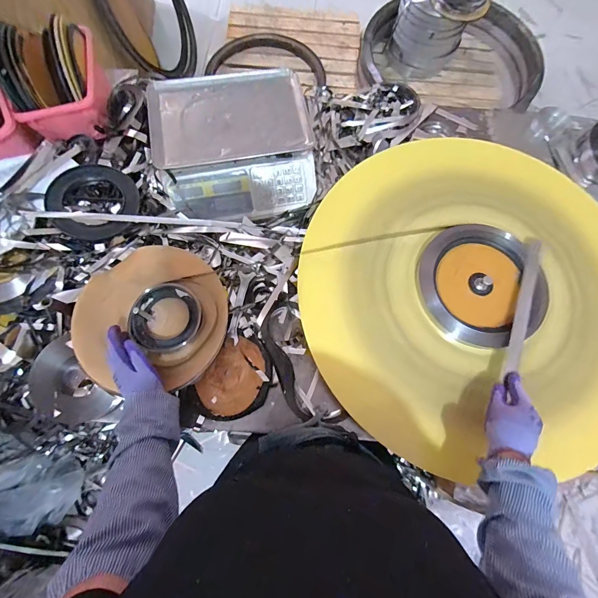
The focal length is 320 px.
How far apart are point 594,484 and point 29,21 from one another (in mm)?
2829

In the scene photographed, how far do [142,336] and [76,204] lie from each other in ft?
1.100

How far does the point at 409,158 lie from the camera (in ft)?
2.455

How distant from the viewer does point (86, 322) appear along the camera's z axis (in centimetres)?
62.0

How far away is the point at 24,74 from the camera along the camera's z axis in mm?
681

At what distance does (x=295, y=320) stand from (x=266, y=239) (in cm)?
20.4

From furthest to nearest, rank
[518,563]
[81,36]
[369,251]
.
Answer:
[81,36] → [369,251] → [518,563]

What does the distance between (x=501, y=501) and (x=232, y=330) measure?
1.710ft

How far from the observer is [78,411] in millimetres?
612

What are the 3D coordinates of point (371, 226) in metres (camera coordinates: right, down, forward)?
(0.158, -0.159, 0.693)

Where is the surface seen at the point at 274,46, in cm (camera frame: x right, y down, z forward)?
(-13.6, -137.8, 174.1)

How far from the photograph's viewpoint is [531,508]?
41.7 centimetres

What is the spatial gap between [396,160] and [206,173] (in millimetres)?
431

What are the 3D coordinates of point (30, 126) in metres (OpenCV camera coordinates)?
(-0.607, -0.390, 0.720)

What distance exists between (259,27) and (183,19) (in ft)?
1.500

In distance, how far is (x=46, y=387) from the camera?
0.638 meters

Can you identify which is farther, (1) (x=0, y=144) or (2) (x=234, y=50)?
(2) (x=234, y=50)

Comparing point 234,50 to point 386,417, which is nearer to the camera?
point 386,417

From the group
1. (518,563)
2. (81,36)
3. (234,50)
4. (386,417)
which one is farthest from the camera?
(234,50)

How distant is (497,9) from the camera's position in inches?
67.85

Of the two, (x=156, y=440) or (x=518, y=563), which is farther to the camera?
(x=156, y=440)

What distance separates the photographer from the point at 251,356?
25.75 inches

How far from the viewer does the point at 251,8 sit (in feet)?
6.220
